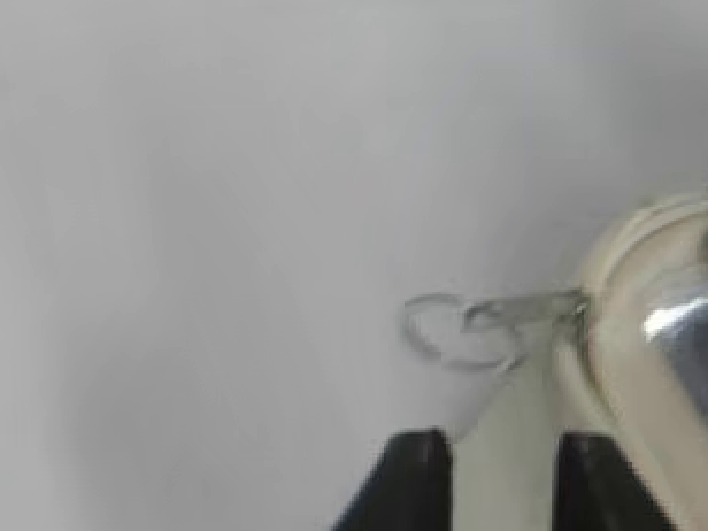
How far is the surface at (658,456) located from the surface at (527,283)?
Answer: Around 7.2 inches
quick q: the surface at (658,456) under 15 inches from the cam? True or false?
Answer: True
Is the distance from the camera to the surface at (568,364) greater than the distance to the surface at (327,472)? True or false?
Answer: False
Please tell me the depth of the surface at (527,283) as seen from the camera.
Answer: Around 16.2 inches
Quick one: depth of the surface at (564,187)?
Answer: Around 17.1 inches
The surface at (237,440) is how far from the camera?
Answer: Around 14.4 inches
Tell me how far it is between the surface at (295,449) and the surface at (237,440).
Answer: Around 0.7 inches
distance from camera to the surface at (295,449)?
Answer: Around 14.5 inches
